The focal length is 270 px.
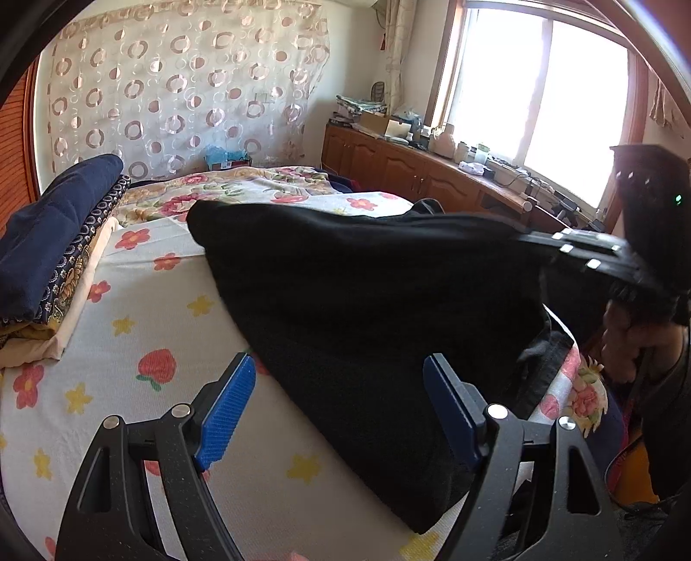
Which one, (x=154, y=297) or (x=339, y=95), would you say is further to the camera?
(x=339, y=95)

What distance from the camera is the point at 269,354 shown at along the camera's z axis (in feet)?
0.626

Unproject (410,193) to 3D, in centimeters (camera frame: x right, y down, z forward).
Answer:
(42.4, -58.8, 149.8)

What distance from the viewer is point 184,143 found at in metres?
1.459

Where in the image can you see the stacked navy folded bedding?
(55,229)

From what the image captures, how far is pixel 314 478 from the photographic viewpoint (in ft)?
0.431

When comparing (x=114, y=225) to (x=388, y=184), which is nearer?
(x=114, y=225)

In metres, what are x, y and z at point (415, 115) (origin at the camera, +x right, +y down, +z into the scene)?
(0.562, -1.318, 1.627)

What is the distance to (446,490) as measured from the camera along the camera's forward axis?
0.389ft

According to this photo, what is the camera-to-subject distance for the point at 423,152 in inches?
57.35

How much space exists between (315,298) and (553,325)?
0.307 m

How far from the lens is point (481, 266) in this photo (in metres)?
0.176

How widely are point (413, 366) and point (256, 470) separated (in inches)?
5.13

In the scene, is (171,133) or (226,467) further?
(171,133)

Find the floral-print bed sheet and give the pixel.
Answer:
(143,328)

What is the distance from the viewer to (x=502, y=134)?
1.275 m

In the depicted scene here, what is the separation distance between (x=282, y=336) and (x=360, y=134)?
1892 millimetres

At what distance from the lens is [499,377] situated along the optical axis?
18.1 cm

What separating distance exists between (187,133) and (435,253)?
2010 mm
